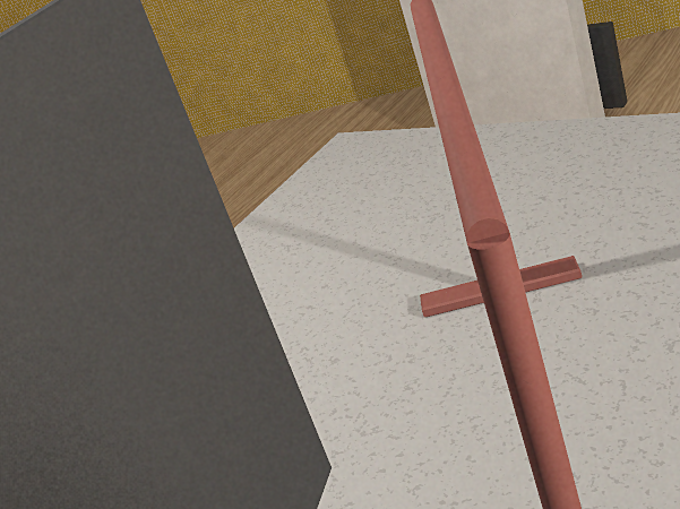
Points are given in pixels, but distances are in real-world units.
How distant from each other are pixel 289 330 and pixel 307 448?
419 mm

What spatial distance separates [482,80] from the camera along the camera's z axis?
2.823 meters

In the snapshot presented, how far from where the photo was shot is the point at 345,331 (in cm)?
96.6

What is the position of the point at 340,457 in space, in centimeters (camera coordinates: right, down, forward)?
(0.0, 17.5, 80.0)

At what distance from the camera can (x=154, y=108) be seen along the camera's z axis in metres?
0.468

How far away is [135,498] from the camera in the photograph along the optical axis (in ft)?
1.357

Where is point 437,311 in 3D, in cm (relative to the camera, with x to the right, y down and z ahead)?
(9.8, 5.8, 93.9)

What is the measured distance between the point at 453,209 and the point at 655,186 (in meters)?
0.232

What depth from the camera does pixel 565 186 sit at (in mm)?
1092

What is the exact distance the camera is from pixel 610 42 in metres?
2.777

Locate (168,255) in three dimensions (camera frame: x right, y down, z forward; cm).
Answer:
(-8.7, 0.0, 46.3)

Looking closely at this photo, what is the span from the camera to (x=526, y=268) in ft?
3.094

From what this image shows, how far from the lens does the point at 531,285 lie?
0.923 m

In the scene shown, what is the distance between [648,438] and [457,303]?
264 mm

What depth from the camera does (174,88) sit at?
1.604 feet
